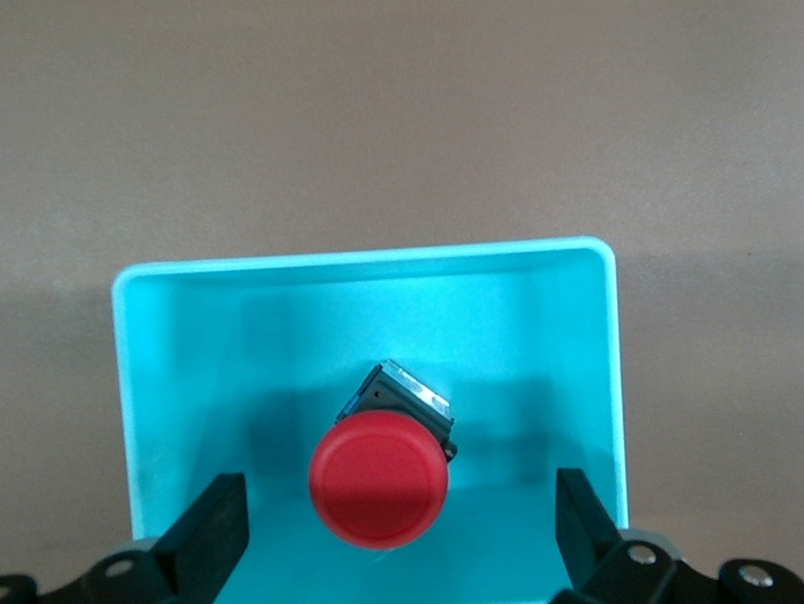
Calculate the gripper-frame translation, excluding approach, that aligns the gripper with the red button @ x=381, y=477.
5mm to the left, 12mm up.
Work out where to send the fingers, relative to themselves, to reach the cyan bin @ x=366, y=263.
11mm to the left, 69mm up, 4mm back.
